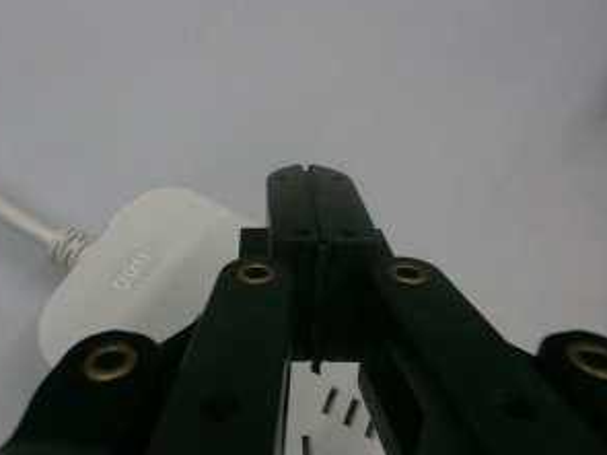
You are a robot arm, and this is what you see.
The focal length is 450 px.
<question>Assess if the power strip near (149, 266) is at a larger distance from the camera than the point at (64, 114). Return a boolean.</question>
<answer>False</answer>
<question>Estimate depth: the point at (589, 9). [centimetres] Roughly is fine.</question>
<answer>32 cm</answer>
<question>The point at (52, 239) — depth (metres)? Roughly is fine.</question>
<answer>0.14 m</answer>
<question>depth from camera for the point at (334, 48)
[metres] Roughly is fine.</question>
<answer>0.25 m</answer>
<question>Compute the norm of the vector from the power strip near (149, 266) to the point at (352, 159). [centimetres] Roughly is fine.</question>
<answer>11 cm</answer>
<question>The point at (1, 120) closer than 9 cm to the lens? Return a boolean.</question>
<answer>False</answer>
